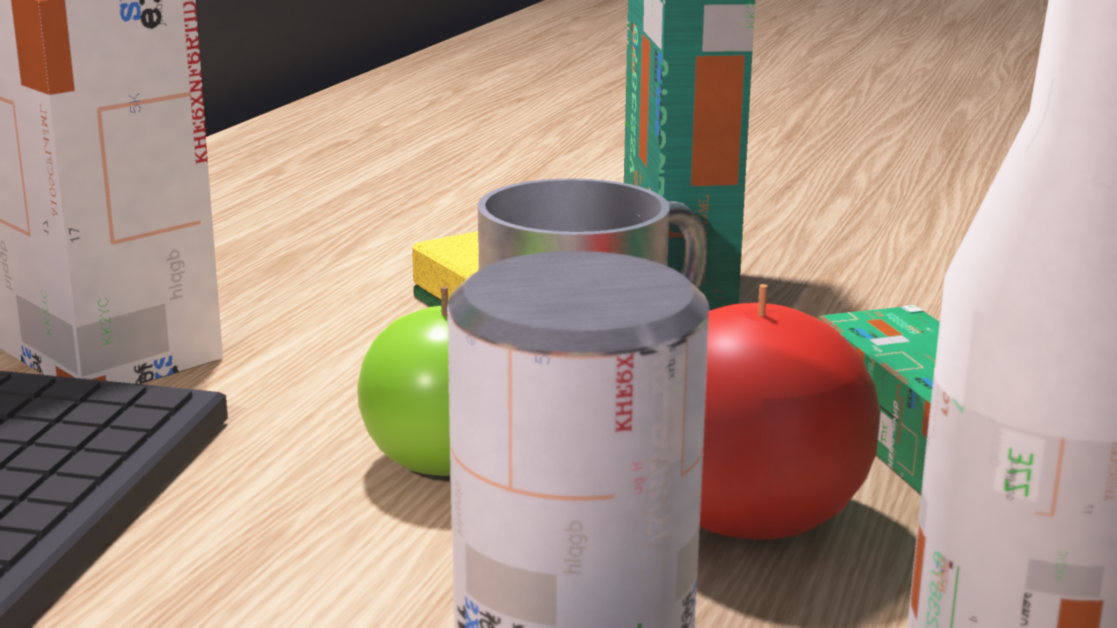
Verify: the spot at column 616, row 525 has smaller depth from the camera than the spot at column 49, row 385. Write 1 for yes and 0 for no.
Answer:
1
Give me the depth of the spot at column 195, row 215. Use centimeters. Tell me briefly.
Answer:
Somewhere near 62.1 cm.
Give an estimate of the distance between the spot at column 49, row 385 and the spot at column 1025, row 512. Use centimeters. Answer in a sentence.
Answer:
It comes to 39.4 cm.
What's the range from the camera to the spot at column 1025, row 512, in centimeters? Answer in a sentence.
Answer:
I'd say 32.7 cm.
